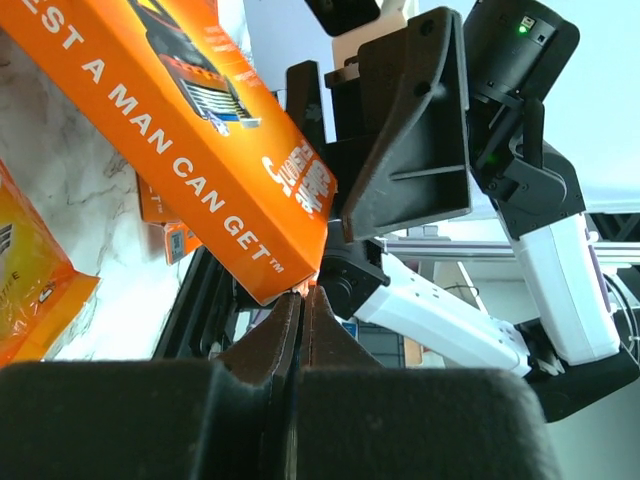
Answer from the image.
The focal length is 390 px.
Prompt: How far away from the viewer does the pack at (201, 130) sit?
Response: 11.0 cm

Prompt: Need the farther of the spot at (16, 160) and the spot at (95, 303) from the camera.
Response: The spot at (95, 303)

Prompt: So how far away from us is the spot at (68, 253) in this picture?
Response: 18.1 cm

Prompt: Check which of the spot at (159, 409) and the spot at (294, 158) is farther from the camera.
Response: The spot at (294, 158)

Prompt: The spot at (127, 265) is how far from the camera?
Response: 22.8 cm

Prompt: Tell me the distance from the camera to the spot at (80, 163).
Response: 18.7 cm

